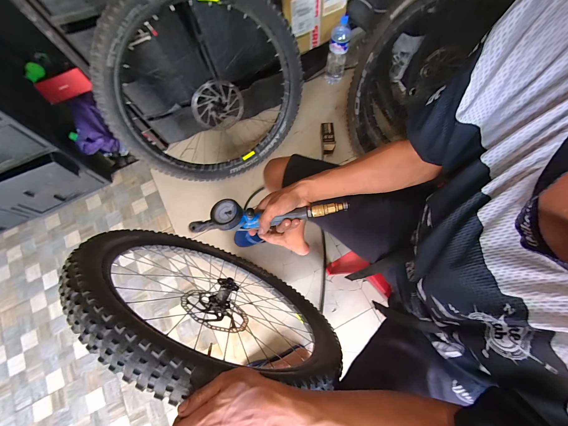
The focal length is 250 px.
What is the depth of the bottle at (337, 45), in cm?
115.3
